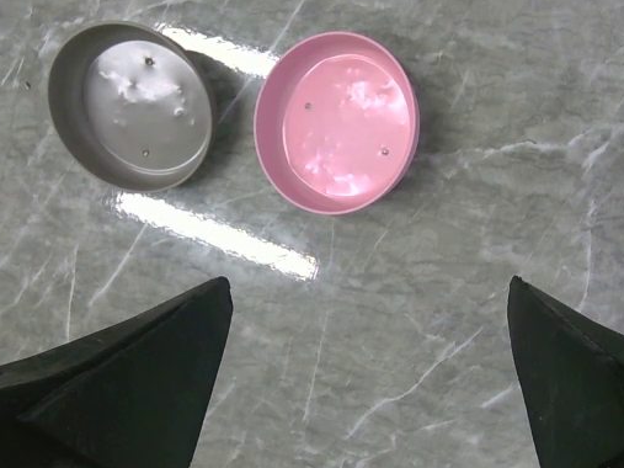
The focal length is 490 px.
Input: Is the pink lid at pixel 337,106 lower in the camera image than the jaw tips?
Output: no
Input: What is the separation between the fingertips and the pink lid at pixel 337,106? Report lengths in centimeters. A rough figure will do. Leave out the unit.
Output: 20
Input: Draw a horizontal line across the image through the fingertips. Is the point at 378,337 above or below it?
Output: below
